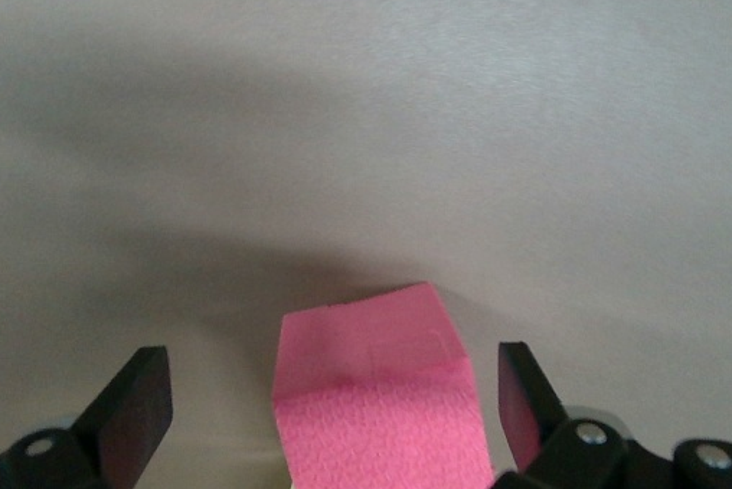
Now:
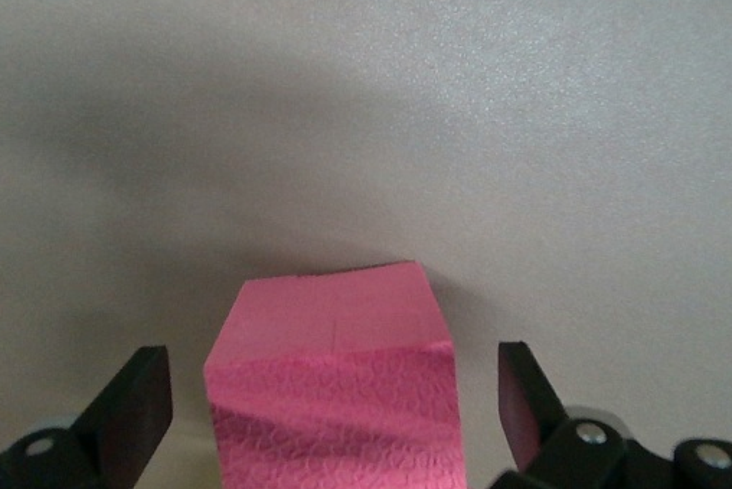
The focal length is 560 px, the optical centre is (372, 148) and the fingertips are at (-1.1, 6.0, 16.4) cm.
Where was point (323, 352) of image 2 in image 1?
[362, 376]
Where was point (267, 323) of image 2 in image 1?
[311, 352]
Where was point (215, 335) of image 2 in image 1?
[272, 366]
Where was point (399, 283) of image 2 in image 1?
[417, 305]
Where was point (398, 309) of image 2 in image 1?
[419, 330]
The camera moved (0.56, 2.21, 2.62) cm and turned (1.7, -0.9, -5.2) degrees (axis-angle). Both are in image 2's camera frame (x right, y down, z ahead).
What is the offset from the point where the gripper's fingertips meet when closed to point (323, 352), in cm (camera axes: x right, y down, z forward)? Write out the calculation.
Match in image 1: (362, 376)
Lens distortion: small
Corrected for the turn = (362, 376) rotated by (-1.7, 0.9, 5.2) degrees = (349, 394)
Shift in y = 394 - 352 = 42 px
Pixels from centre = 394 - 148 = 246 px
Depth = (focal length × move down - pixels from centre × move ahead) / shift = (560 × 2.21 - 246 × 2.62) / 42 = (1237.6 - 644.52) / 42 = 593.08 / 42 = 14.1 cm
Right of the camera = (x - centre x) × depth / focal length = (323 - 372) × 14.1 / 560 = -1.2 cm
Down from the camera = (y - centre y) × depth / focal length = (352 - 148) × 14.1 / 560 = 5.1 cm
Offset = (right, down, depth) - fingertips = (-1.2, 5.1, 14.1) - (-1.1, 6.0, 16.4) = (-0.1, -0.9, -2.3) cm
Between the fingers? maybe
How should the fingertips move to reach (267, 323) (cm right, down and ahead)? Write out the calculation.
Match in image 1: (311, 352)
Lens distortion: small
Corrected for the turn = (311, 352) rotated by (-1.7, 0.9, 5.2) degrees = (300, 365)
Shift in y = 365 - 323 = 42 px
Pixels from centre = 365 - 148 = 217 px
Depth = (focal length × move down - pixels from centre × move ahead) / shift = (560 × 2.21 - 217 × 2.62) / 42 = (1237.6 - 568.54) / 42 = 669.06 / 42 = 15.9 cm
Right of the camera = (x - centre x) × depth / focal length = (267 - 372) × 15.9 / 560 = -3.0 cm
Down from the camera = (y - centre y) × depth / focal length = (323 - 148) × 15.9 / 560 = 5.0 cm
Offset = (right, down, depth) - fingertips = (-3.0, 5.0, 15.9) - (-1.1, 6.0, 16.4) = (-1.9, -1.0, -0.5) cm
Between the fingers? yes
